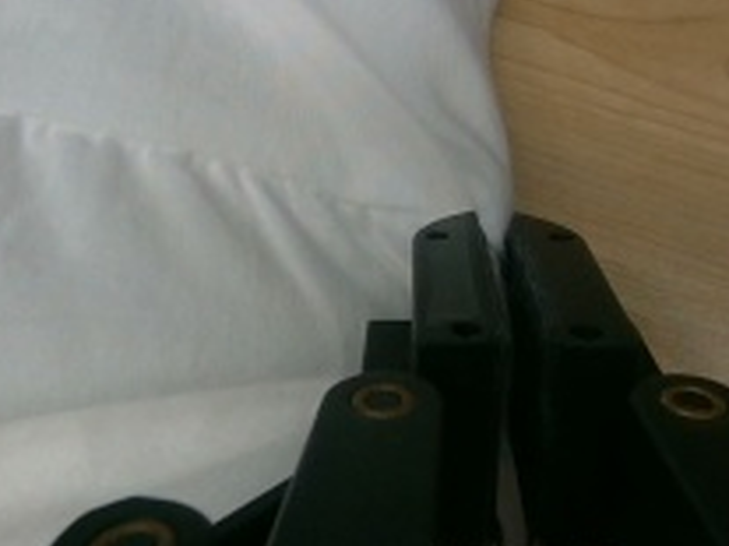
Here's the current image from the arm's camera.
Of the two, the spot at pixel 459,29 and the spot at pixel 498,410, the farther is the spot at pixel 459,29.
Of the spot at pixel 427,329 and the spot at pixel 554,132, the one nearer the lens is the spot at pixel 427,329.
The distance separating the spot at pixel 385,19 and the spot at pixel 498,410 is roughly 7.1 cm.
